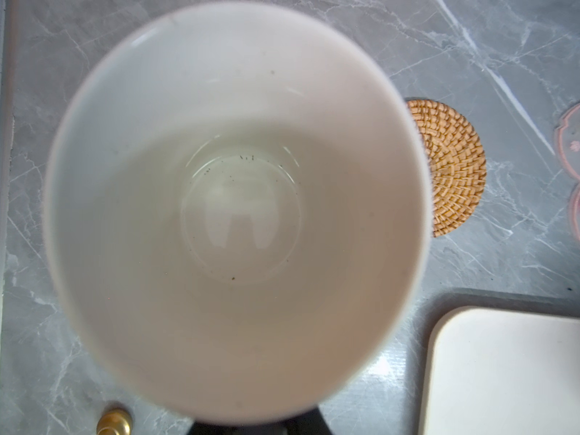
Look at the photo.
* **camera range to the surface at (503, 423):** 234 millimetres
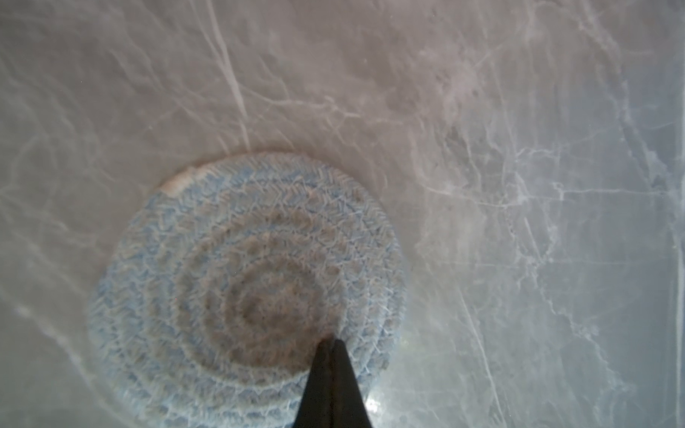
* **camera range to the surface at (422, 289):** 109 millimetres
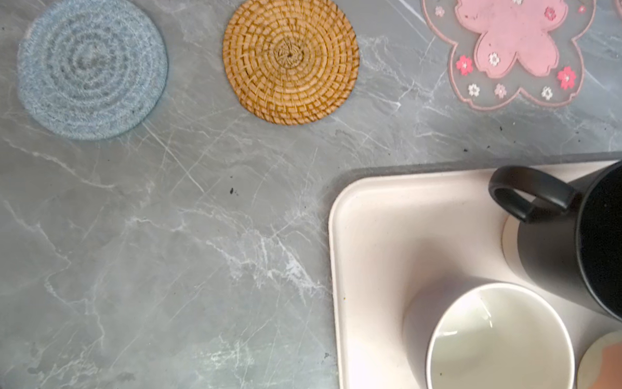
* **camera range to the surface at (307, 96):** 288 millimetres
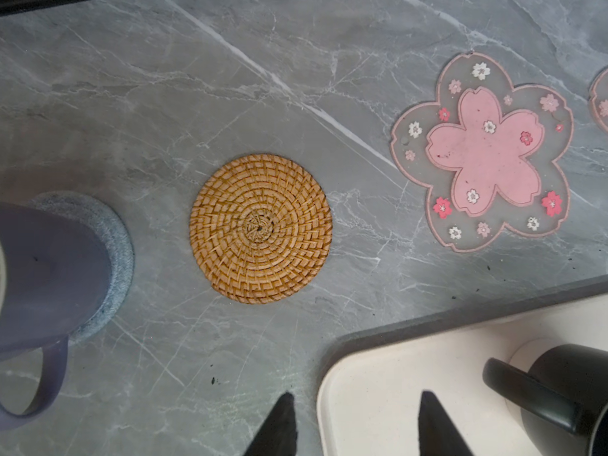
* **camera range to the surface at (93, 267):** 253 millimetres
